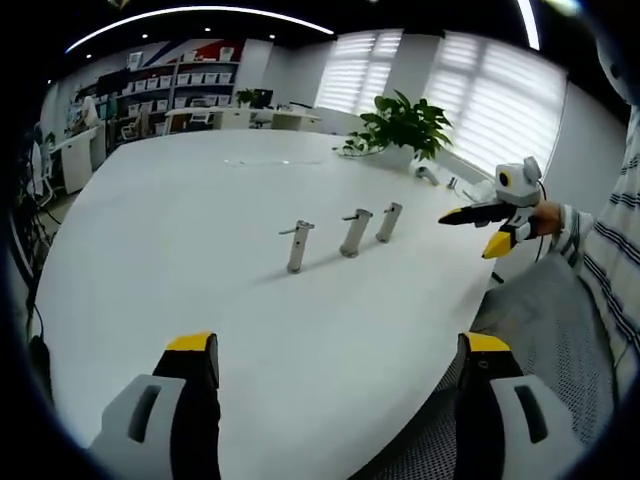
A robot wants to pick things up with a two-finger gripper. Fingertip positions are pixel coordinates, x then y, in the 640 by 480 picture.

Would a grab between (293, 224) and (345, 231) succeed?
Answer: No

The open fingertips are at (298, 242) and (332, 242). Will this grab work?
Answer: No

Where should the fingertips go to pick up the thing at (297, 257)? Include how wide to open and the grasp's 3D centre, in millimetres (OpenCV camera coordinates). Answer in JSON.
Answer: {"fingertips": [[274, 237], [326, 259]], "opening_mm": 62, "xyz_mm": [-37, 5, 224]}

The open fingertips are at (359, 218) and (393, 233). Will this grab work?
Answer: No

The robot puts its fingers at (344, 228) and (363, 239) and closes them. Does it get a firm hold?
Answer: Yes

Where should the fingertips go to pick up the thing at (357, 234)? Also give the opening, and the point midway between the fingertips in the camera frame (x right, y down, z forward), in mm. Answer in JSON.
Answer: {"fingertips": [[347, 223], [361, 242]], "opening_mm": 43, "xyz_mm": [26, -15, 275]}

